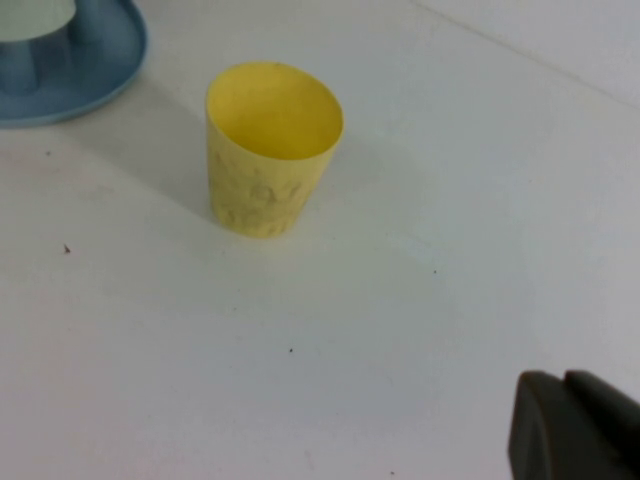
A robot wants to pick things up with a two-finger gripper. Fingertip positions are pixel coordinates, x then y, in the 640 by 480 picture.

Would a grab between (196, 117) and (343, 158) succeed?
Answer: Yes

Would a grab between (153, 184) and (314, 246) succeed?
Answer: No

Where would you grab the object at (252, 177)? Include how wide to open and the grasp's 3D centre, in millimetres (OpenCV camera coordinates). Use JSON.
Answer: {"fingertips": [[190, 127], [344, 166]], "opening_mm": 90, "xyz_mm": [-28, -61, 349]}

